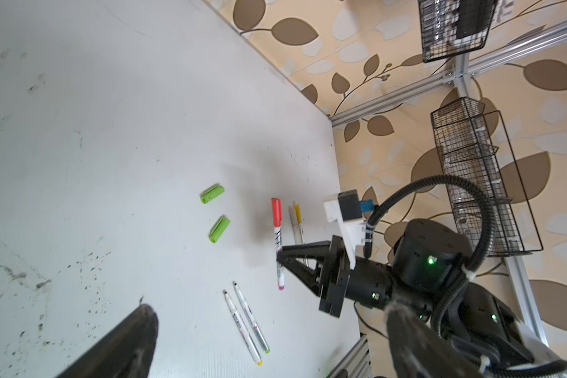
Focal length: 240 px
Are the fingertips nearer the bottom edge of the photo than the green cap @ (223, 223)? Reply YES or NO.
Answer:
YES
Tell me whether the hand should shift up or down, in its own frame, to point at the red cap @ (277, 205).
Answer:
down
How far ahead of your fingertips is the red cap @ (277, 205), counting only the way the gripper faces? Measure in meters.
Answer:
0.275 m
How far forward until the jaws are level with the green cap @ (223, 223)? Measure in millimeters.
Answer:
232 mm
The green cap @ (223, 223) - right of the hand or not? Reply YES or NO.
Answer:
NO
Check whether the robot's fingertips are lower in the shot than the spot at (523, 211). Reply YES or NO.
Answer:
YES
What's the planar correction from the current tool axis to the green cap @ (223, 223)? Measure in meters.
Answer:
left: 0.075 m; down: 0.124 m
